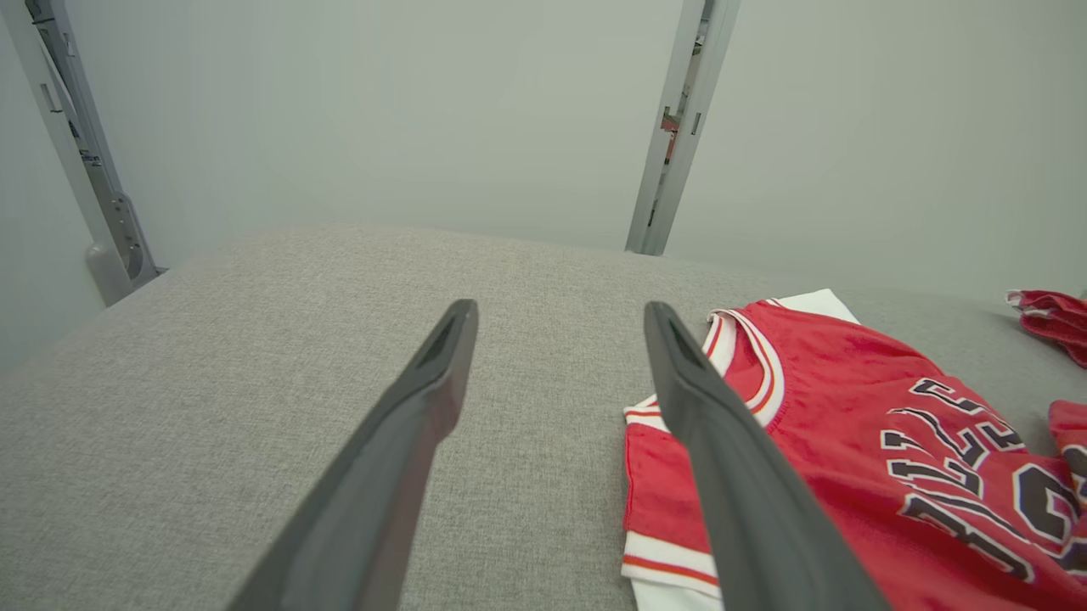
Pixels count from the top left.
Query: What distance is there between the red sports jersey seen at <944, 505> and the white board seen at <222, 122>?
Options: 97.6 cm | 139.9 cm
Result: 97.6 cm
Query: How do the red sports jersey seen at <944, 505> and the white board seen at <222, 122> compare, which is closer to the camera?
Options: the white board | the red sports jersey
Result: the red sports jersey
